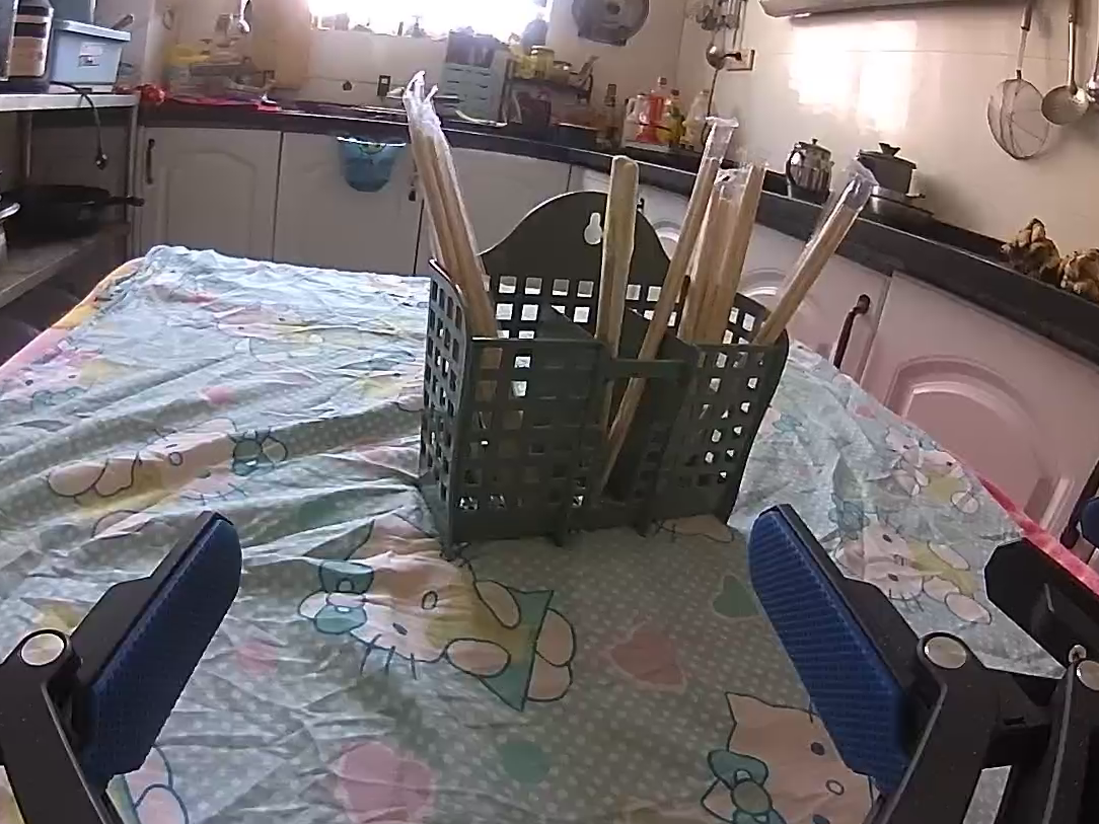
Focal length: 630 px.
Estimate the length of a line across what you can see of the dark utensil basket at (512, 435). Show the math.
Real size ≈ 17.6 cm
Edge pixels: (590, 193), (611, 525)
Size in pixels = sqrt((611 - 590)^2 + (525 - 193)^2) = 333 px
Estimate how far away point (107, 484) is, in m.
0.271
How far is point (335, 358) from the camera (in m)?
0.471
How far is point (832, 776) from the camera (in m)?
0.167
